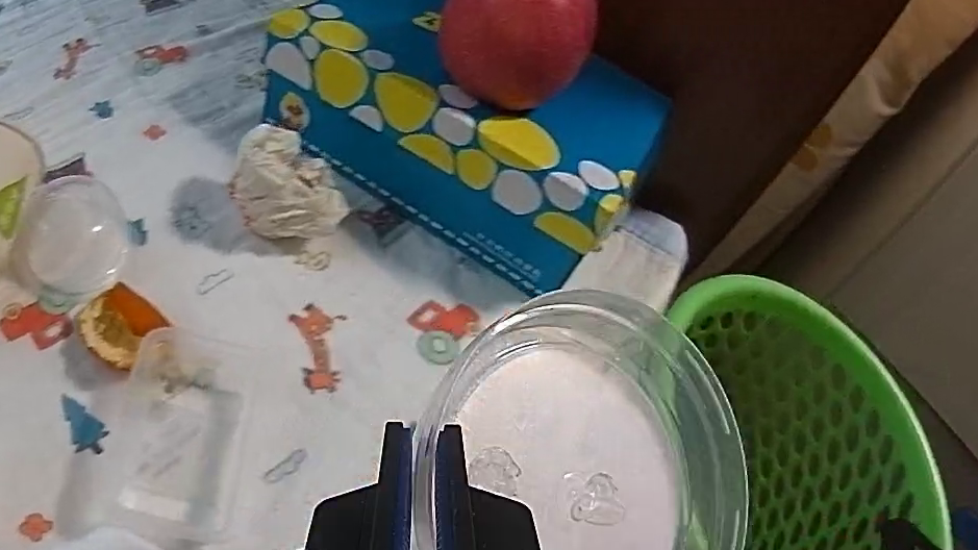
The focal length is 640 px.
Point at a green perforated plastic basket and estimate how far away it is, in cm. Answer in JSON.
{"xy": [828, 432], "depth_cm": 40.6}
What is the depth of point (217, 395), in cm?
28.1
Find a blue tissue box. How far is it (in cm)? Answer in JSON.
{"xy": [464, 130], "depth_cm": 32.2}
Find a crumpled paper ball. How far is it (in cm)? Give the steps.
Position in the image: (286, 182)
Endpoints: (239, 147), (325, 237)
Size in pixels = √((325 - 239)² + (237 - 147)²) = 124 px
Actual size ≈ 6.6 cm
Distance from the camera = focal length · actual size / size in pixels = 640 · 6.6 / 124 = 34.1 cm
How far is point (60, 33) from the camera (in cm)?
40.8
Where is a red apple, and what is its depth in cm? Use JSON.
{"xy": [518, 26], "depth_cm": 29.3}
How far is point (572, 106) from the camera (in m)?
0.361
